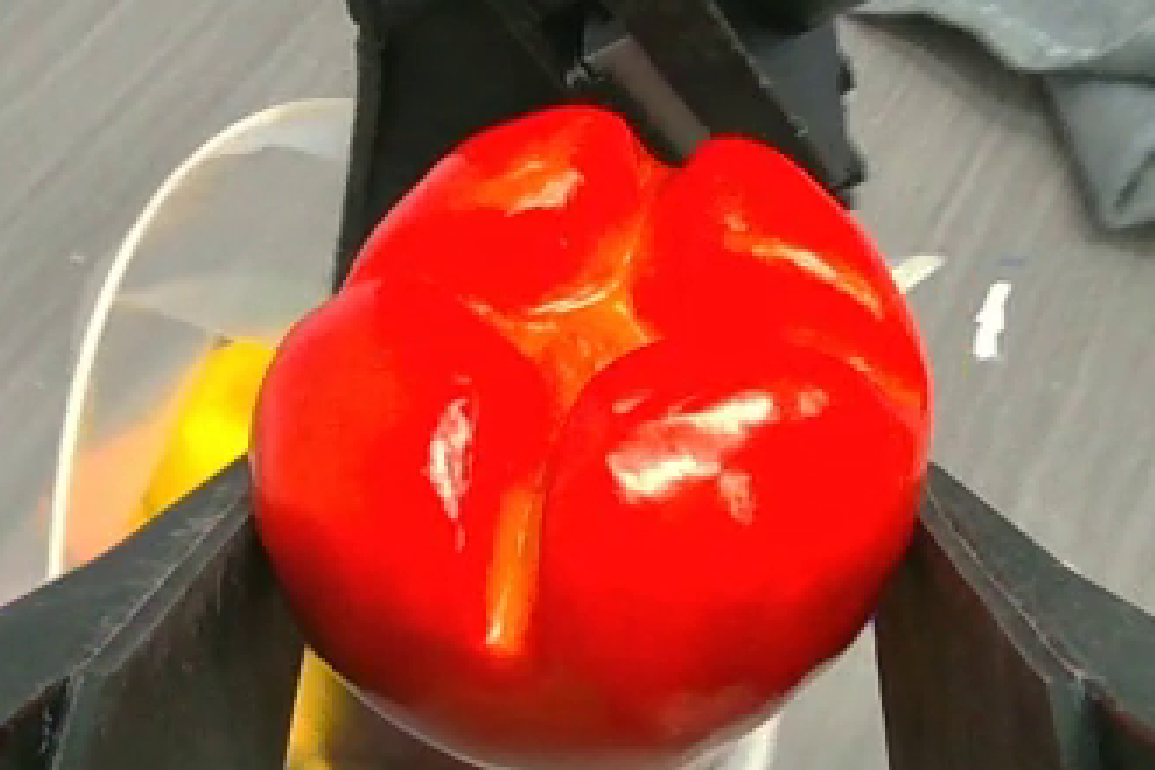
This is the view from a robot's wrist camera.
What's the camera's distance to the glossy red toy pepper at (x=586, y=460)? 107 mm
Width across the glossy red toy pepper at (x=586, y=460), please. 55 mm
